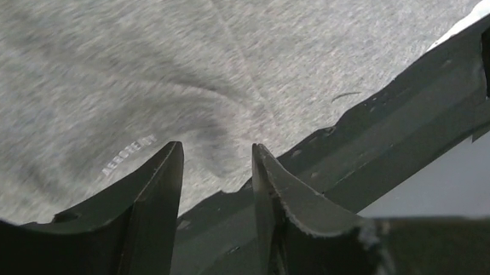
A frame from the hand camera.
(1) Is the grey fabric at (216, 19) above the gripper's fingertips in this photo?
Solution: yes
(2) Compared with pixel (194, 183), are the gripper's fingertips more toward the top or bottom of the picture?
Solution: top
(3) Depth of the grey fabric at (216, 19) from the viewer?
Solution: 167 mm
